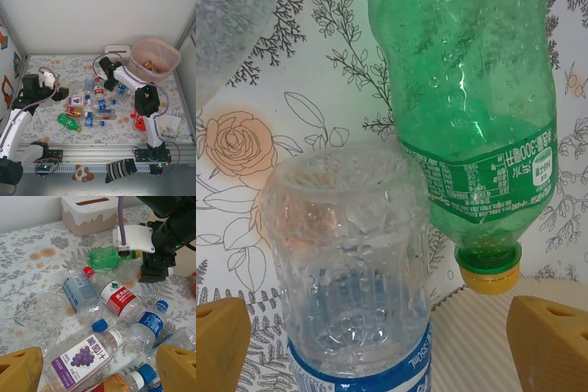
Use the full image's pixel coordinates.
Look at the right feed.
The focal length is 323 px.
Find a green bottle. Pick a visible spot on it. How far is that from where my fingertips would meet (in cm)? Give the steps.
Where the fingertips would meet: pixel (378, 312), depth ≈ 9.4 cm
Green bottle: pixel (474, 122), depth ≈ 10.5 cm
Ahead = object depth - fingertip depth = 10.5 - 9.4 = 1.1 cm
Right of the fingertips ≈ 3.1 cm
Down from the fingertips ≈ -5.8 cm
Distance = √(ahead² + right² + down²) = √(1.1² + 3.1² + (-5.8)²) = 6.7 cm
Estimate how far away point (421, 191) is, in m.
0.12
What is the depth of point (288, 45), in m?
0.12
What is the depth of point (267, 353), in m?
0.17
